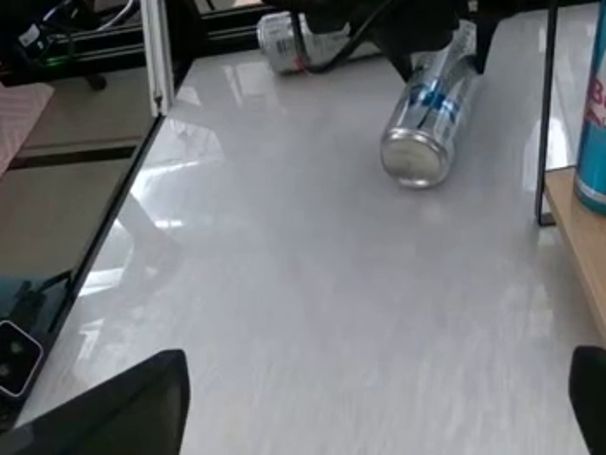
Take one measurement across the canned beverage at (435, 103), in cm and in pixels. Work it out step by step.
Physical span ≈ 5.1 cm
Edge pixels: (404, 93), (466, 114)
Span in pixels = √((466 - 404)² + (114 - 93)²) = 65 px
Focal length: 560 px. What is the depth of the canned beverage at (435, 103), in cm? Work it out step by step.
Depth = focal length · physical span / span in pixels = 560 · 5.1 / 65 = 43.9 cm
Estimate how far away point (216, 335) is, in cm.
40.4
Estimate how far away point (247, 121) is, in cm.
56.1
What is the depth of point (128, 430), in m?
0.080
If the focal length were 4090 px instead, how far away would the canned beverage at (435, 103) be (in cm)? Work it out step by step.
Depth = focal length · physical span / span in pixels = 4090 · 5.1 / 65 = 320.9 cm
